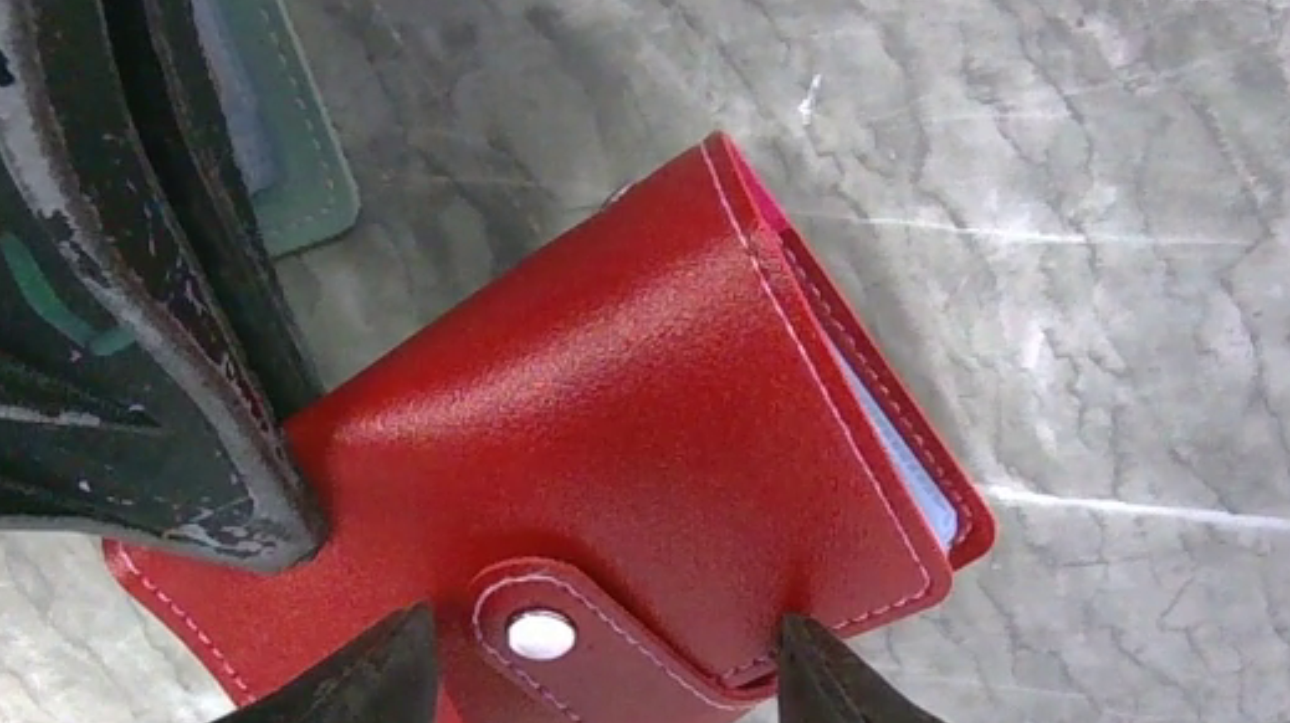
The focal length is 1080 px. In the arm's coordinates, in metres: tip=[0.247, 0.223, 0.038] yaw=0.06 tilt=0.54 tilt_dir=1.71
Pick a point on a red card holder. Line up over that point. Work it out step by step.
Red card holder: at (632, 463)
Spot straight below the gripper: (599, 637)
Gap right in the picture ≈ 0.005 m
Gap up in the picture ≈ 0.026 m
Picture right, in the arm's axes = (cos(yaw), sin(yaw)) = (cos(0.06), sin(0.06)) = (0.998, 0.060)
Picture up, in the arm's axes = (-sin(yaw), cos(yaw)) = (-0.060, 0.998)
Move = gap right × picture right + gap up × picture up = 0.005 × (0.998, 0.060) + 0.026 × (-0.060, 0.998) = (0.003, 0.026) m
Goal = tip + move = (0.247, 0.223) + (0.003, 0.026) = (0.250, 0.249) m
Length of the move = √(0.003² + 0.026²) = 0.026 m
Lined up already (within 0.02 m)? 0.026 ≥ 0.02, so no
